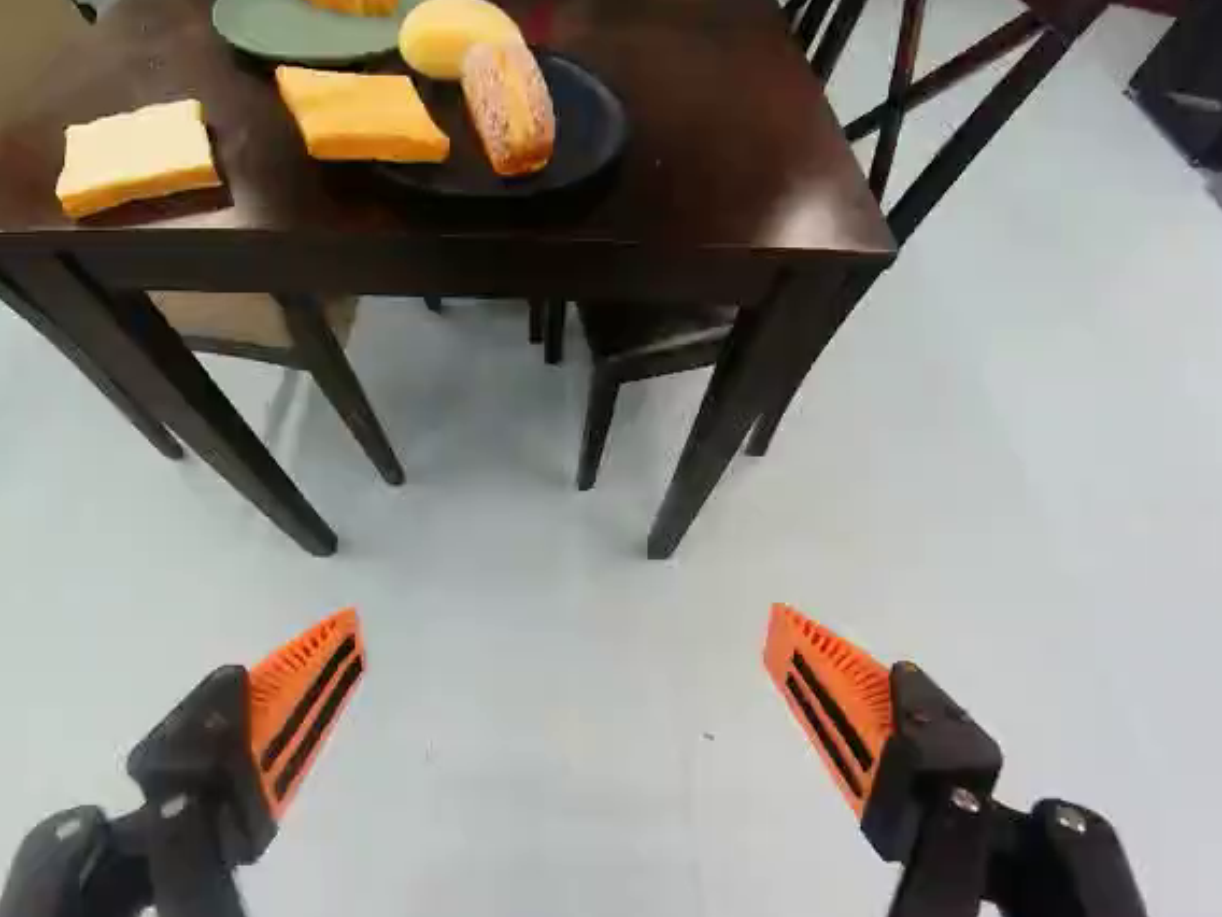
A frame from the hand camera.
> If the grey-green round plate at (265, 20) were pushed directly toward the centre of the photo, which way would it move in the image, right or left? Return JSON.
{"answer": "right"}
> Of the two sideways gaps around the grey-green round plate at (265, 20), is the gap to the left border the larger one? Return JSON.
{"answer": "no"}
